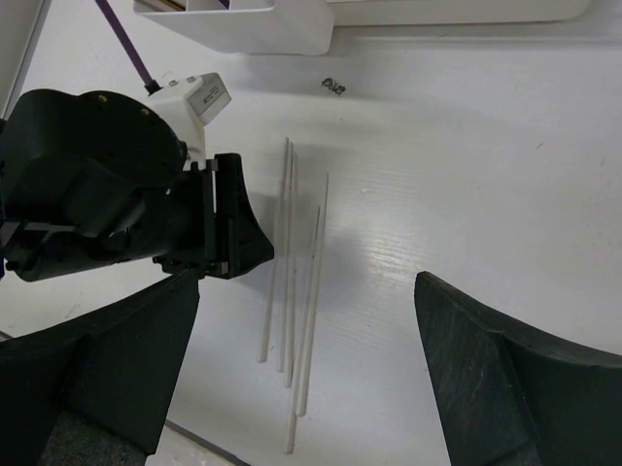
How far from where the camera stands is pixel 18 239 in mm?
189

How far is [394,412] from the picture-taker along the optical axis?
12.65 inches

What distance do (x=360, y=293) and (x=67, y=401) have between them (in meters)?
0.292

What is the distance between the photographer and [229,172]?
29.1 centimetres

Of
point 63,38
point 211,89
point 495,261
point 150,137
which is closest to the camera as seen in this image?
point 150,137

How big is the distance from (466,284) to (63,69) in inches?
25.54

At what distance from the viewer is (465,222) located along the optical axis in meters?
0.327

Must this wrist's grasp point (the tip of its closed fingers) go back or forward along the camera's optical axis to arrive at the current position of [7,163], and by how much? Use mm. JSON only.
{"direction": "forward", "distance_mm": 23}

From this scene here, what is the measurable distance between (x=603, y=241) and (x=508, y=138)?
11.0cm

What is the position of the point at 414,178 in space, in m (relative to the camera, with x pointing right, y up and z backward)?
(0.087, 0.048, -0.350)

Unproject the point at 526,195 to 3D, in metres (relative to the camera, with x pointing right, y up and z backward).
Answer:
(0.171, 0.029, -0.313)

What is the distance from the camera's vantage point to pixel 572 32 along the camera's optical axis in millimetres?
321

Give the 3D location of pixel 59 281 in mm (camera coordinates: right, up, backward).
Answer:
(-344, -67, -499)

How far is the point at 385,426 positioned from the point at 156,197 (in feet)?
0.860

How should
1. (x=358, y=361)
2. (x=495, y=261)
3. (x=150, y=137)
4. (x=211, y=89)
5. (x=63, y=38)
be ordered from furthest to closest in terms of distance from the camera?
(x=63, y=38) → (x=358, y=361) → (x=495, y=261) → (x=211, y=89) → (x=150, y=137)

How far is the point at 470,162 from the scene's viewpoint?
334 millimetres

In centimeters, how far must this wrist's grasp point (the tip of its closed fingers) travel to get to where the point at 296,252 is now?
23.2

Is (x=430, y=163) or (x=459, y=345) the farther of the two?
(x=430, y=163)

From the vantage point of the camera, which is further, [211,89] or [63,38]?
[63,38]

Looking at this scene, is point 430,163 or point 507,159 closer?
point 507,159

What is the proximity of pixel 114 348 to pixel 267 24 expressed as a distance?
28.8cm

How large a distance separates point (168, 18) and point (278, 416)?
1.219 ft

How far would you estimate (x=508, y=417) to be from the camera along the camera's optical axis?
0.075 metres

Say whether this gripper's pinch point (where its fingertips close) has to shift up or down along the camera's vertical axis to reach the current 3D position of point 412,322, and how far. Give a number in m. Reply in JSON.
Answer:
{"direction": "down", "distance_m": 0.061}

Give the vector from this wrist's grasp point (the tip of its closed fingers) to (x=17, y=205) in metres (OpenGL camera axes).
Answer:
(-0.134, 0.031, -0.025)

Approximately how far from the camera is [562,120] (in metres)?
0.313

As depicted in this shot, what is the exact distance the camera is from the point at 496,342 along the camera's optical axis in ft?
0.265
